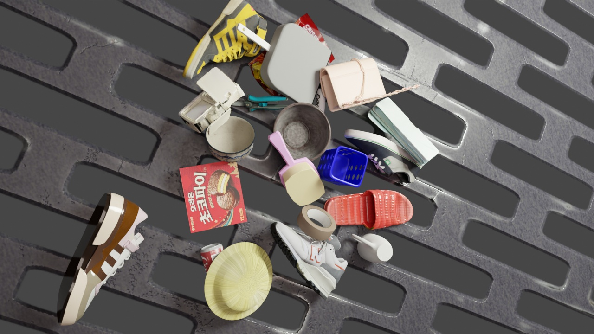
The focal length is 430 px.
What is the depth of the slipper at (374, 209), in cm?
110.9
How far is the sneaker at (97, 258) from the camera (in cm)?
93.5
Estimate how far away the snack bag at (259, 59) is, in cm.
106.2
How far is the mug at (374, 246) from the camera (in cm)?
108.9
